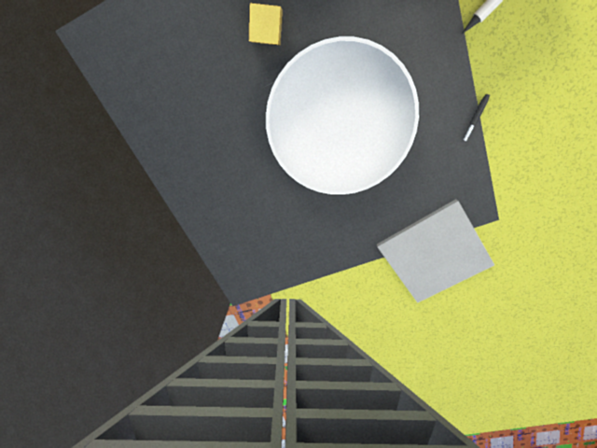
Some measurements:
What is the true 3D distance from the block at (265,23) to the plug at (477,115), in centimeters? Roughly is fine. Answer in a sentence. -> Between the block at (265,23) and the plug at (477,115), the distance is 23 centimetres.
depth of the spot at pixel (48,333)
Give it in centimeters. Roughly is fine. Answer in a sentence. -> In this image, the depth of the spot at pixel (48,333) is roughly 51 centimetres.
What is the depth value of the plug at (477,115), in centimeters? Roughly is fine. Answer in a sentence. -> From where the picture was taken, the plug at (477,115) is about 35 centimetres away.
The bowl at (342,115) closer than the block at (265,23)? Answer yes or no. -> no
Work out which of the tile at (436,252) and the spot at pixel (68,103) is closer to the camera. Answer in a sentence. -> When the tile at (436,252) and the spot at pixel (68,103) are compared by distance to the camera, the closer is the tile at (436,252).
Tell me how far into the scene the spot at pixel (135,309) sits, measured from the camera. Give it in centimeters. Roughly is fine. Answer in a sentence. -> The spot at pixel (135,309) sits 71 centimetres from the camera.
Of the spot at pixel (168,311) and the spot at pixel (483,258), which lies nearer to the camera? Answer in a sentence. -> For the spot at pixel (168,311) versus the spot at pixel (483,258), closer to the camera is the spot at pixel (483,258).
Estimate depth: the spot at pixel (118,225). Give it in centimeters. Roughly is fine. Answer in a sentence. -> Measured from the camera, the spot at pixel (118,225) is 72 centimetres away.
